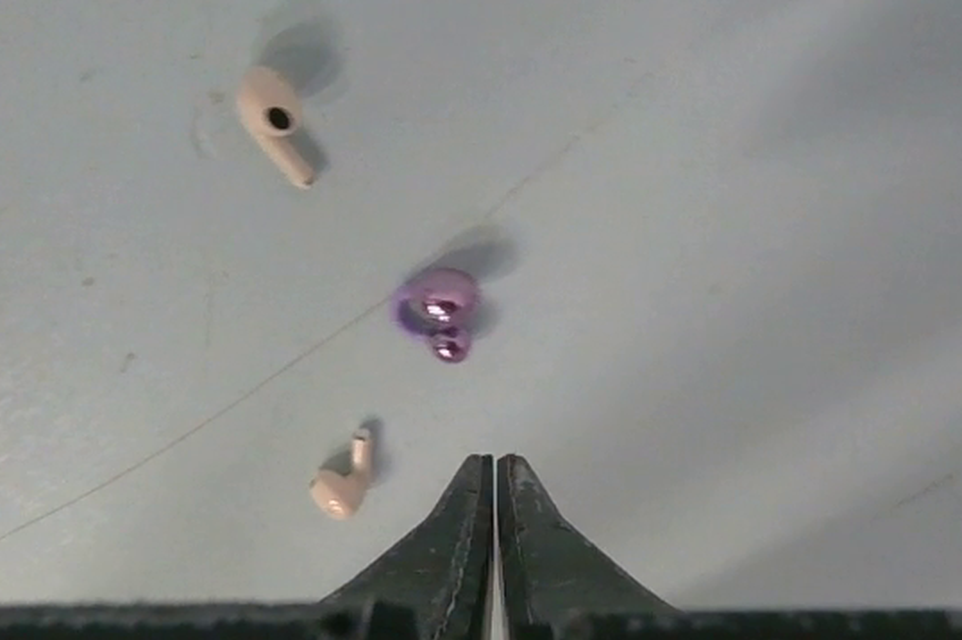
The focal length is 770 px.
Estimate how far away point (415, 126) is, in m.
0.203
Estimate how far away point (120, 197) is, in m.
0.201
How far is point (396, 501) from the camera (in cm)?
26.9
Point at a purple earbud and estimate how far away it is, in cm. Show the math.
Position in the image: (437, 299)
Endpoints: (392, 305), (469, 318)
Apparent size = sqrt((469 - 392)^2 + (318 - 305)^2) = 78 px
Real size ≈ 2.4 cm
Depth = focal length * real size / apparent size = 770 * 2.4 / 78 = 23.7 cm
